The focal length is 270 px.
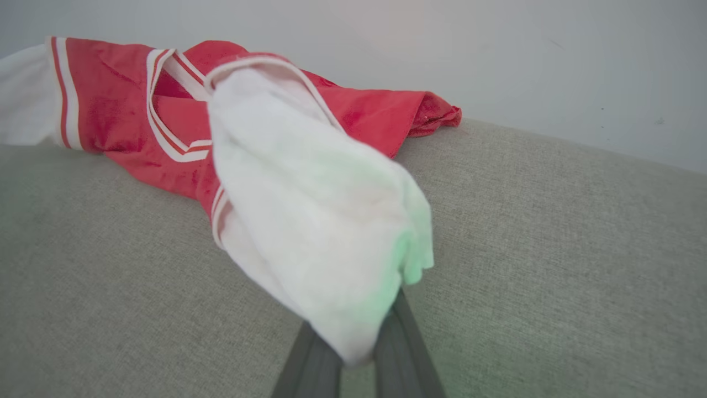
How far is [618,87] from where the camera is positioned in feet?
1.007

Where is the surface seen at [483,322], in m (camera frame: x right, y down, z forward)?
(0.069, 0.066, 0.145)

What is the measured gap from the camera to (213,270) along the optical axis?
0.569 ft

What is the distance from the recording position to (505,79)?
1.154 ft

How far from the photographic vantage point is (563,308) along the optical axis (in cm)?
14.7

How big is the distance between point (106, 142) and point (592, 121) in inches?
21.12

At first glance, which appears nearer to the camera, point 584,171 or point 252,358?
point 252,358

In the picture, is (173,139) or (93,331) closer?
(93,331)

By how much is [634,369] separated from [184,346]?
9.13 inches

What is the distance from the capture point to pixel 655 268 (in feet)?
0.516

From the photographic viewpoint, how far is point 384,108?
19.3 centimetres

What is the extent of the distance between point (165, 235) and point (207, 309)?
0.069m

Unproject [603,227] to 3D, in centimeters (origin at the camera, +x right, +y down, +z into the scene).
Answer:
(16.5, 1.9, 17.7)

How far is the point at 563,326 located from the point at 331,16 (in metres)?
0.417

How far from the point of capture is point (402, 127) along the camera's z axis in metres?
0.191

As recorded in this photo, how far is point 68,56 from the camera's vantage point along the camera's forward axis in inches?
8.24

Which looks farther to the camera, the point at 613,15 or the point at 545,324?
the point at 613,15

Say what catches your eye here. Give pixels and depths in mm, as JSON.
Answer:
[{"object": "pale wall", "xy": [497, 55], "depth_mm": 334}]
